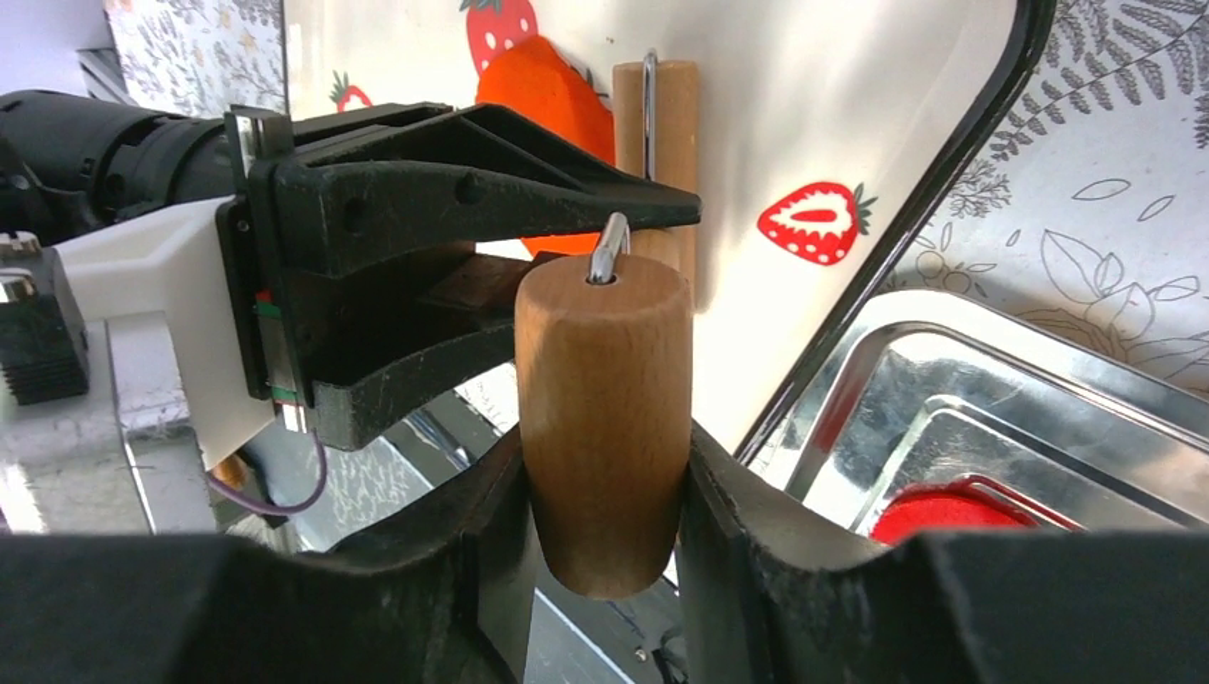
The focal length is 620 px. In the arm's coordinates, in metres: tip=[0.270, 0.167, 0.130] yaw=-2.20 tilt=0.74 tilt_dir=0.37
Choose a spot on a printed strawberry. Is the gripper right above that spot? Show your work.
Printed strawberry: at (811, 224)
Spot straight below the gripper: (808, 273)
Error right in the picture ≈ -0.001 m
Error up in the picture ≈ 0.019 m
Picture right, in the arm's axes = (cos(yaw), sin(yaw)) = (cos(-2.20), sin(-2.20)) = (-0.589, -0.808)
Picture up, in the arm's axes = (-sin(yaw), cos(yaw)) = (0.808, -0.589)
Move = error right · picture right + error up · picture up = -0.001 · (-0.589, -0.808) + 0.019 · (0.808, -0.589) = (0.016, -0.010) m
Target = tip + move = (0.270, 0.167) + (0.016, -0.010) = (0.286, 0.157) m
Distance to move = √(0.016² + (-0.010)²) = 0.019 m
Lined up (within 0.02 m)? 0.019 < 0.02, so yes
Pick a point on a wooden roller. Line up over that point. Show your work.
Wooden roller: at (602, 334)
Spot straight below the gripper: (808, 273)
Error right in the picture ≈ 0.024 m (measured in the arm's xy plane; from this camera angle, the point appears left of the landing spot)
Error up in the picture ≈ 0.045 m (measured in the arm's xy plane; from this camera angle, the point appears below the landing spot)
Picture right, in the arm's axes = (cos(yaw), sin(yaw)) = (cos(-2.20), sin(-2.20)) = (-0.589, -0.808)
Picture up, in the arm's axes = (-sin(yaw), cos(yaw)) = (0.808, -0.589)
Move = error right · picture right + error up · picture up = 0.024 · (-0.589, -0.808) + 0.045 · (0.808, -0.589) = (0.022, -0.046) m
Target = tip + move = (0.270, 0.167) + (0.022, -0.046) = (0.292, 0.121) m
Distance to move = √(0.022² + (-0.046)²) = 0.051 m
Already lined up (within 0.02 m)? 0.051 ≥ 0.02, so no
